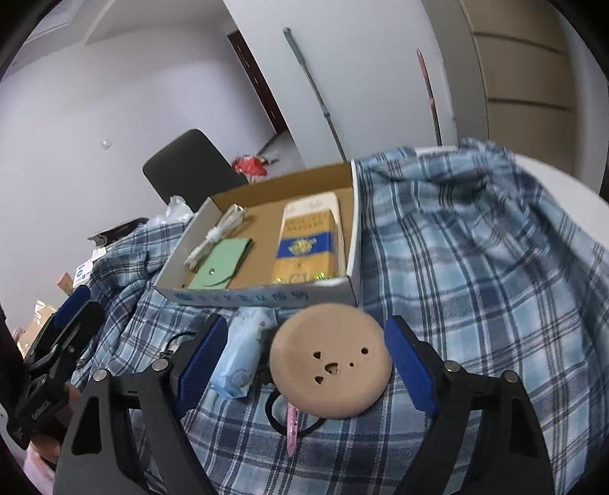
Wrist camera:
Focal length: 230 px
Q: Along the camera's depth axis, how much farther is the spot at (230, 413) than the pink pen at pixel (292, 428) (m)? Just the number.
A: 0.035
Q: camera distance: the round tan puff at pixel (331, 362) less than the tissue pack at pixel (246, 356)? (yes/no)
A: yes
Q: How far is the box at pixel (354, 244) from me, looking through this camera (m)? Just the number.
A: 0.178
